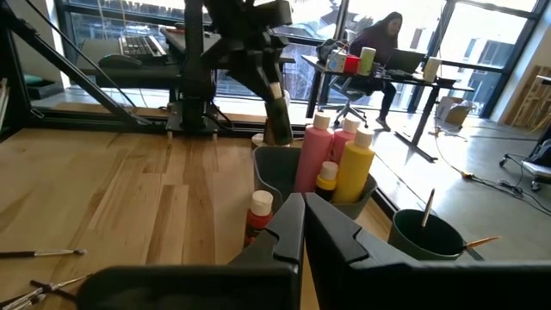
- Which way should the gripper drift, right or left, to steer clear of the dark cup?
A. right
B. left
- B.
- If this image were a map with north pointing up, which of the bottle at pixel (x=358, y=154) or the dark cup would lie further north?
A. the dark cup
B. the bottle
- B.
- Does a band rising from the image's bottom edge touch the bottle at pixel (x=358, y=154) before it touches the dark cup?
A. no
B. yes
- A.
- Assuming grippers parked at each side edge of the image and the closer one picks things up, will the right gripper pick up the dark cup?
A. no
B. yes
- B.
